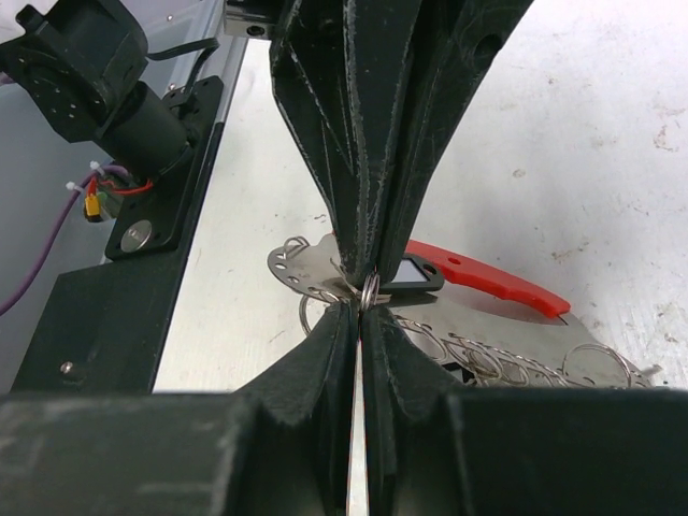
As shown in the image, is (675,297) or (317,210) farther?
(317,210)

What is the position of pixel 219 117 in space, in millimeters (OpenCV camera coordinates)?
(-114, -129, 435)

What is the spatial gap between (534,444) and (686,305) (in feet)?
0.714

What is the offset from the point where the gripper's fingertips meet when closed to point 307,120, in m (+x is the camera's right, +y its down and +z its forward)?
(-0.017, -0.064, 0.007)

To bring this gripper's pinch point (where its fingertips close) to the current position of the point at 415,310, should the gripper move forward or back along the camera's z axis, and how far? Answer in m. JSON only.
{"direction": "forward", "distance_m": 0.024}

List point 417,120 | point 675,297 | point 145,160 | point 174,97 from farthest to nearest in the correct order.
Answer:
point 174,97, point 145,160, point 675,297, point 417,120

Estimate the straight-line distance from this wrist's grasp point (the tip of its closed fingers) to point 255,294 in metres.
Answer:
0.169

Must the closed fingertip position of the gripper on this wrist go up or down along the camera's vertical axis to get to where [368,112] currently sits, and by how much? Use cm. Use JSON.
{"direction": "up", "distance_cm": 5.6}

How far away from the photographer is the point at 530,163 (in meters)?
0.270

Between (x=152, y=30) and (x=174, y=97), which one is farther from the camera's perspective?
(x=152, y=30)

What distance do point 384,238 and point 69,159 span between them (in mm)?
487

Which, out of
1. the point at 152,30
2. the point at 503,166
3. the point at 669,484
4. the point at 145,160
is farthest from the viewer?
the point at 152,30

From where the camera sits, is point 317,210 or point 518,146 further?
point 317,210

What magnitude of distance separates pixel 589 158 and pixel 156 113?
319 millimetres

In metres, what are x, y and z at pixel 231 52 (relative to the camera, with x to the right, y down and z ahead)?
(-0.117, -0.216, 0.493)

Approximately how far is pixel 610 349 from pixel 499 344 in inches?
2.22

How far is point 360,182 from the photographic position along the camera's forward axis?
0.448 ft

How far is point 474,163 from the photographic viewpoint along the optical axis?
0.288 meters

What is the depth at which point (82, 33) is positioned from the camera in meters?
0.306

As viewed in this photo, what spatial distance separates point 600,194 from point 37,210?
1.658 feet

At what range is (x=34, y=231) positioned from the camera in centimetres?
46.1

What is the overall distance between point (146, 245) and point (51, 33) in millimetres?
152

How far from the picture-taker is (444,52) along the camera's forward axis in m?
0.116

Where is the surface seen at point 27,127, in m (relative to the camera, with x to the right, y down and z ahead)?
(-0.400, -0.165, 0.606)

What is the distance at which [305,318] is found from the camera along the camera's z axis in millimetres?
276

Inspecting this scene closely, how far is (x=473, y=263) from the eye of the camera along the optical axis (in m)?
0.222

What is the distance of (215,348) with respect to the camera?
296 millimetres
